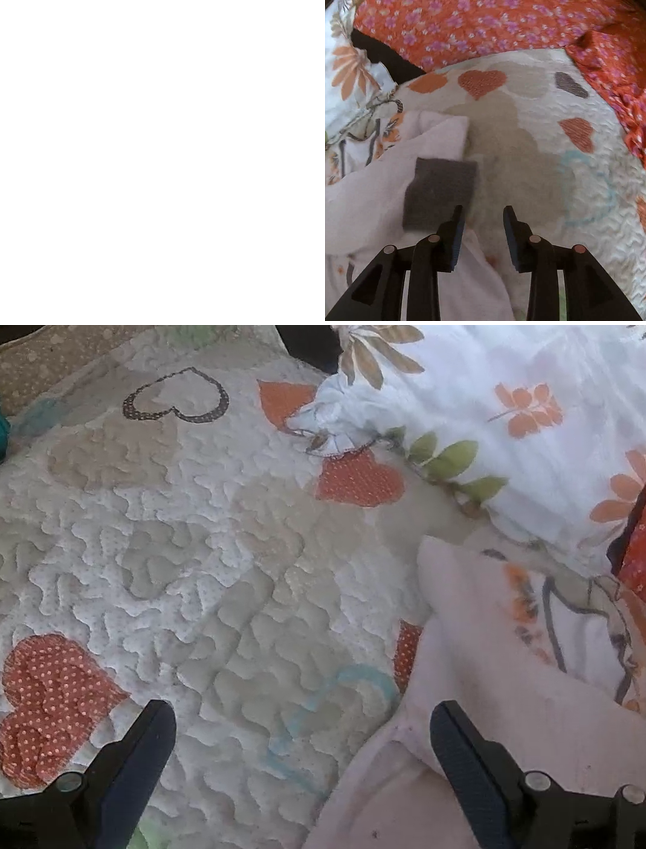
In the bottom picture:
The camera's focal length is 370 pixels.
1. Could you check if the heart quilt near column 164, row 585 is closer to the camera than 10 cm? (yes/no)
no
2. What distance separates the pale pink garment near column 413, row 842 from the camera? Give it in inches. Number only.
7.2
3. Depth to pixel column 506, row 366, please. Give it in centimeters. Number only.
29.5
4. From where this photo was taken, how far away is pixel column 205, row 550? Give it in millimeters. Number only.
245
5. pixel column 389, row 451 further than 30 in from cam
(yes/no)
no
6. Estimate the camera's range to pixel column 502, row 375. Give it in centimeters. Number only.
29.9
